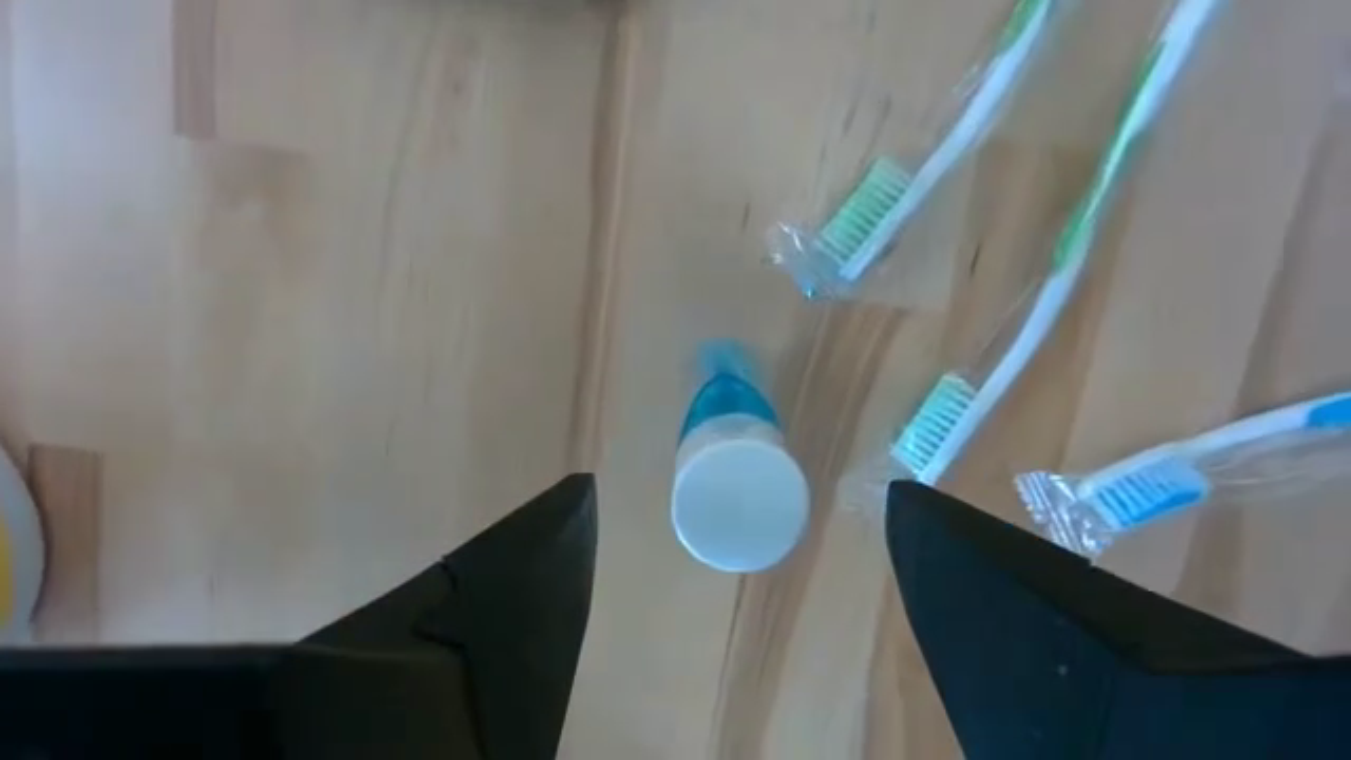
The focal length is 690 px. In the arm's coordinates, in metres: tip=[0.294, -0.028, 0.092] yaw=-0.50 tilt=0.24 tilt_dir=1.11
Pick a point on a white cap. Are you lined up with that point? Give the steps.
White cap: at (737, 482)
Spot straight below the gripper: (736, 474)
Offset right in the picture ~ 0.000 m
Offset up in the picture ~ -0.002 m
Picture right, in the arm's axes = (cos(yaw), sin(yaw)) = (cos(-0.50), sin(-0.50)) = (0.878, -0.479)
Picture up, in the arm's axes = (-sin(yaw), cos(yaw)) = (0.479, 0.878)
Move = offset right * picture right + offset up * picture up = 0.000 * (0.878, -0.479) + (-0.002) * (0.479, 0.878) = (-0.001, -0.002) m
New position = tip + move = (0.294, -0.028) + (-0.001, -0.002) = (0.293, -0.030) m
Length of the move = sqrt((-0.001)**2 + (-0.002)**2) = 0.002 m
Lined up (within 0.02 m)? 0.002 < 0.02, so yes
